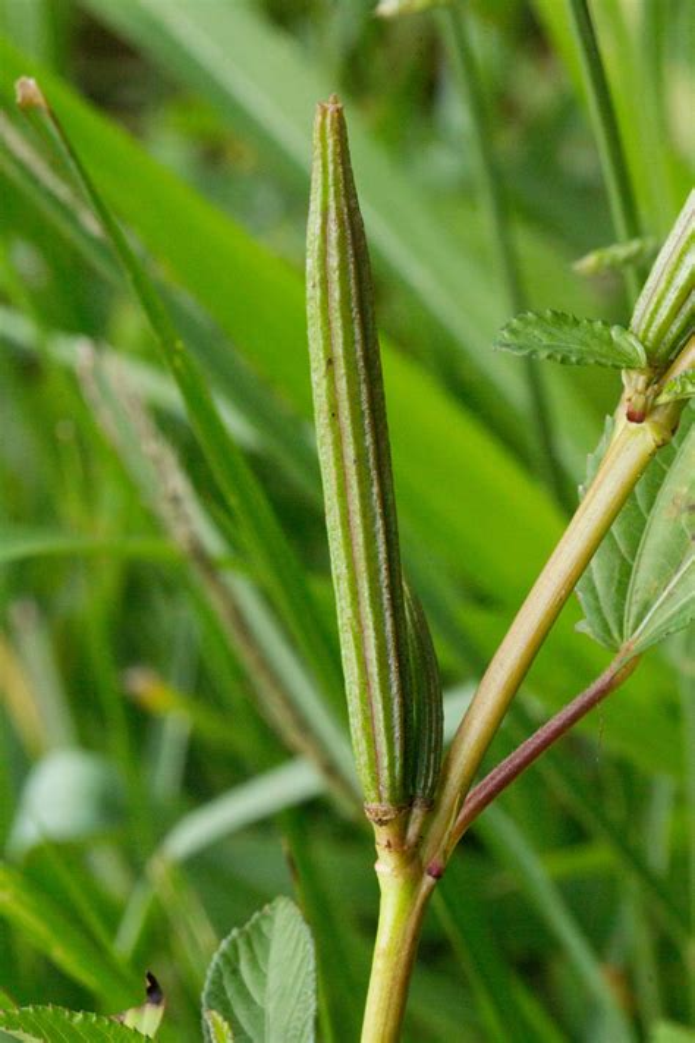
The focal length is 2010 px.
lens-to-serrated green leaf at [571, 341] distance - 0.170 m
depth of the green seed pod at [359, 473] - 0.162 m
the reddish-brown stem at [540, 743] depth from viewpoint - 0.166 m
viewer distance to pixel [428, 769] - 0.166 m
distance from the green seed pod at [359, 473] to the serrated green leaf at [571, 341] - 0.023 m
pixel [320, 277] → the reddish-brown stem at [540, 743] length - 0.042 m
